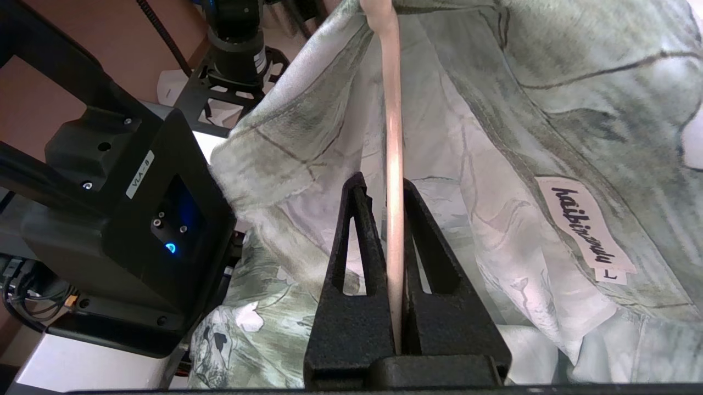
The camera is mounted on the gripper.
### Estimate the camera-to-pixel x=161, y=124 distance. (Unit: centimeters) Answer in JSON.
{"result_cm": 28.8}

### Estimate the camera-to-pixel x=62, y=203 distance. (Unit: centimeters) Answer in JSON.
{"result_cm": 23.1}

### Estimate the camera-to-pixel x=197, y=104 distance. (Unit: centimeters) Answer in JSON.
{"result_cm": 57.1}

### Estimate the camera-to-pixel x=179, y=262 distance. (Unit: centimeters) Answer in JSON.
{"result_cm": 37.9}

